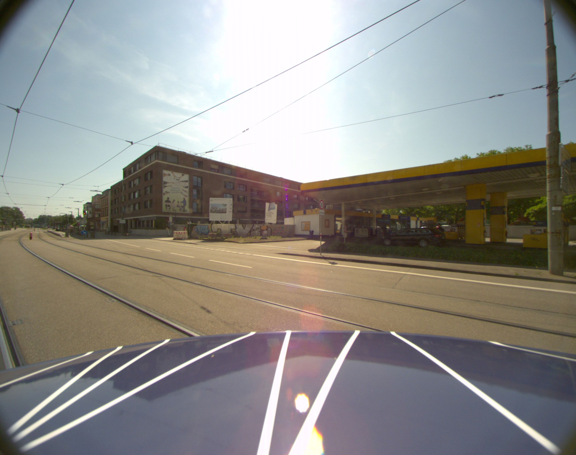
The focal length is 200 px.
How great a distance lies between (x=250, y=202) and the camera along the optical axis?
178 ft

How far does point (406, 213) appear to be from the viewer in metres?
44.1

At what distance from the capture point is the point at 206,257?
38.0 feet

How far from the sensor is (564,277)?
22.3 feet

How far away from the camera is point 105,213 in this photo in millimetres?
72068

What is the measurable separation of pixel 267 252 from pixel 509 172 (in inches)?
611

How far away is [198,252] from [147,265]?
5.57 metres

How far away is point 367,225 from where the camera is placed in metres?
30.6

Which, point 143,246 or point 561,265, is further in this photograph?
point 143,246

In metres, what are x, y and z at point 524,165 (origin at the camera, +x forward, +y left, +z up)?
(10.39, -12.10, 3.31)

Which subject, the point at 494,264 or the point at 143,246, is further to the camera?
the point at 143,246

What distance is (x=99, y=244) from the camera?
62.7ft

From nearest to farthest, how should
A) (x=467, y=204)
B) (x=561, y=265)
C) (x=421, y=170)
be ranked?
(x=561, y=265) → (x=421, y=170) → (x=467, y=204)

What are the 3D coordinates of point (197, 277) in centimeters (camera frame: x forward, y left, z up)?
(685, 312, -161)

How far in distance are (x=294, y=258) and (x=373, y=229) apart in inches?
857

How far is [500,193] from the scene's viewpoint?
18.6 meters

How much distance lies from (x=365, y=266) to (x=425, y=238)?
9.04 meters

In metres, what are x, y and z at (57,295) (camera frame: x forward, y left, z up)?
(4.90, 5.62, -1.60)

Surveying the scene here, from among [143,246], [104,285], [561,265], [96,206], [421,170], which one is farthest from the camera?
[96,206]

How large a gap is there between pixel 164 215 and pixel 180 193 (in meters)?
5.50

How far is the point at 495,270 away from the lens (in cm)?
802

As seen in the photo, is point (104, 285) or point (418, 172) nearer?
point (104, 285)

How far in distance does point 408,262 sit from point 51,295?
495 inches
